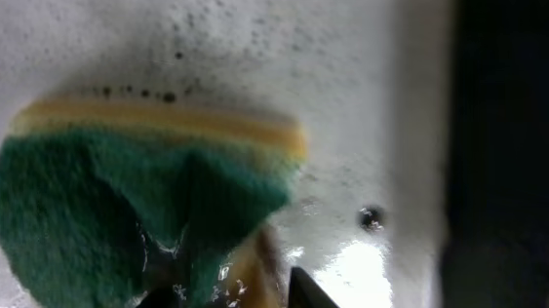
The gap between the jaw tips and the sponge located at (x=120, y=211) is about 4.1 centimeters.
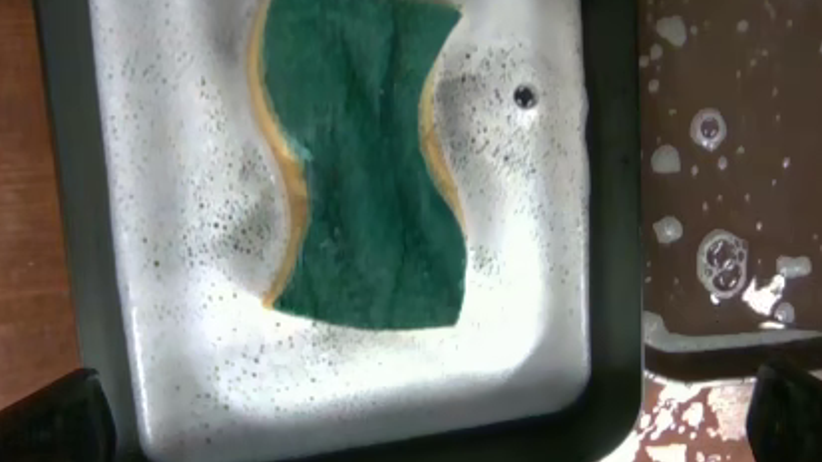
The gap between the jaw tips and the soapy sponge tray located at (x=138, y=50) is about 17.8 centimeters.
